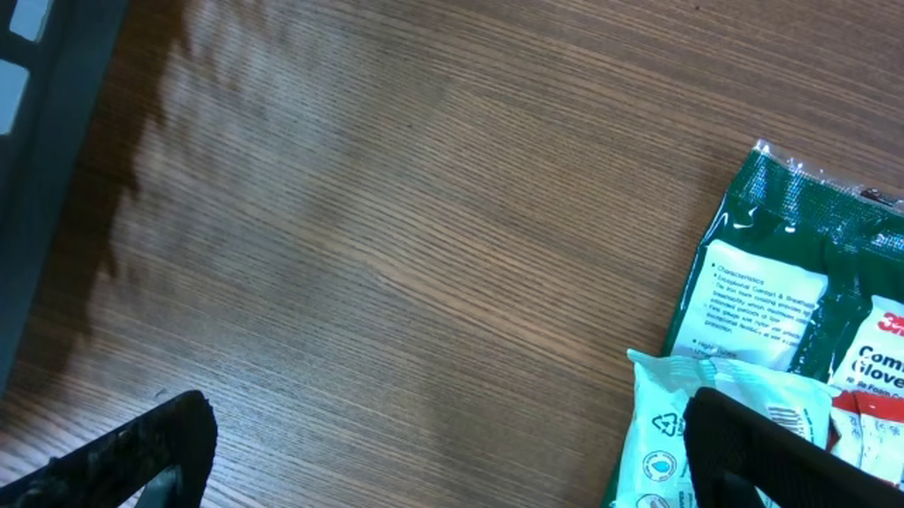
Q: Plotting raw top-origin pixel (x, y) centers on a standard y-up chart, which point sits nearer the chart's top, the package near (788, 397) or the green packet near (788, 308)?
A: the package
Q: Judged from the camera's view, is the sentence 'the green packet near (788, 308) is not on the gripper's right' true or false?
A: false
